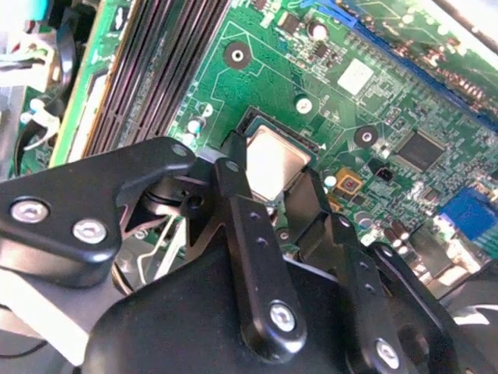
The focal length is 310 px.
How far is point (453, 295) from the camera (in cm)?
13.9
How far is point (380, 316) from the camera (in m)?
0.079
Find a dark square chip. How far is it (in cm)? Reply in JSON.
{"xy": [419, 151], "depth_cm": 16.0}
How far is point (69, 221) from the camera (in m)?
0.065
